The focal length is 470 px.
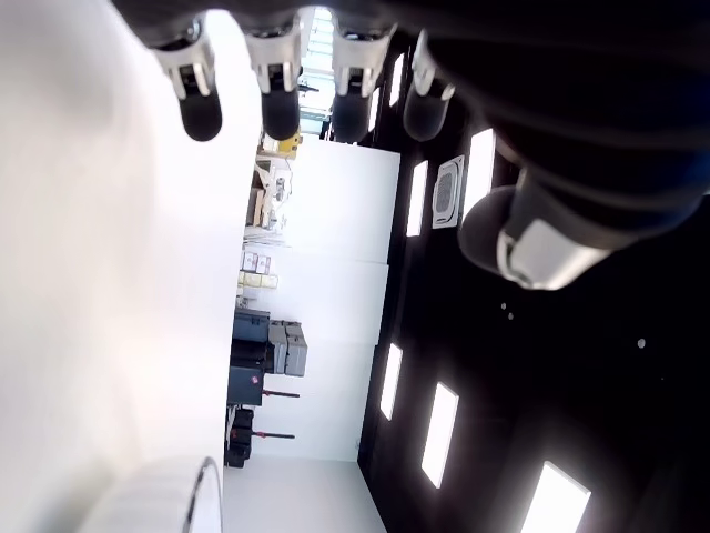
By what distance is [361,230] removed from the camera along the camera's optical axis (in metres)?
3.549

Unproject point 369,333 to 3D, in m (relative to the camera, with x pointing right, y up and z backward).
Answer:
(0.136, -0.512, -3.661)

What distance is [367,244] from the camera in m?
3.575

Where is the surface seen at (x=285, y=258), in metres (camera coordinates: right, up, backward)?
(-0.504, 0.079, -3.494)

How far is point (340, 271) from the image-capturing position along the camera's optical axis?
3563mm

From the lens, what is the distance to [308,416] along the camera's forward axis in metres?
3.697

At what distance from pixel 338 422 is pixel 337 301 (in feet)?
3.458

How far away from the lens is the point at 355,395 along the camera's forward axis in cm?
374.4

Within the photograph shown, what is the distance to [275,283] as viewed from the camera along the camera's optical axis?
350.3cm

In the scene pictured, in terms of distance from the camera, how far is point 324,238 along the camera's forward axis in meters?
3.519

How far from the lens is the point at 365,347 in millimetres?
3674

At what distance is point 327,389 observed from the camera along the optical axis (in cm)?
368.9

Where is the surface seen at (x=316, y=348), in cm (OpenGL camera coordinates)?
(-28.1, -62.1, -361.2)
